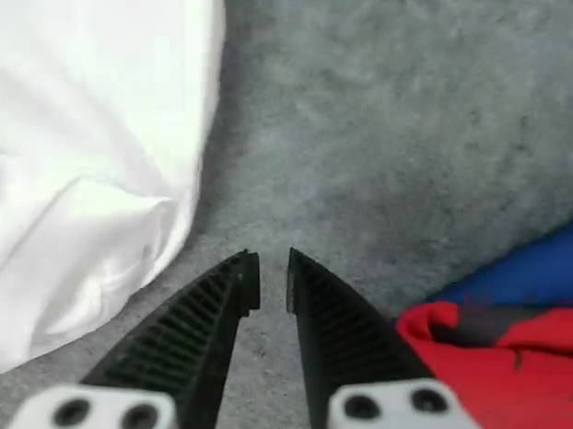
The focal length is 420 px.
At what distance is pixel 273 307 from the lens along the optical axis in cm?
16.9

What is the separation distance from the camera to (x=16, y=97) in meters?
0.129

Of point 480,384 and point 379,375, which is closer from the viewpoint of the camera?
point 379,375

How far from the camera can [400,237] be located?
149 millimetres

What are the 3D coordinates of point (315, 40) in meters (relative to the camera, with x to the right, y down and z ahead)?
(0.008, -0.049, 0.118)

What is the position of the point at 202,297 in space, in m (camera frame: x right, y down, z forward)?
(-0.022, 0.021, 0.107)

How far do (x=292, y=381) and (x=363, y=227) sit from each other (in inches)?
3.41

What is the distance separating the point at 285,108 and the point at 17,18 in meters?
0.081

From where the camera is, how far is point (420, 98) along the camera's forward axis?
0.125 meters

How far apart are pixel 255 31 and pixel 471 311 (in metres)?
0.105

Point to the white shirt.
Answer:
(86, 132)

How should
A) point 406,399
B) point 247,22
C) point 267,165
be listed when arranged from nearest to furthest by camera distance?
point 406,399
point 247,22
point 267,165

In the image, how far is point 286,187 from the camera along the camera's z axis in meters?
0.142

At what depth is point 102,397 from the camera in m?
0.073

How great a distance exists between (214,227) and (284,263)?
30 millimetres

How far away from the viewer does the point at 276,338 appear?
0.583 feet

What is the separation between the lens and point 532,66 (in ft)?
0.387

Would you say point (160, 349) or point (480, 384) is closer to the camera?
point (160, 349)
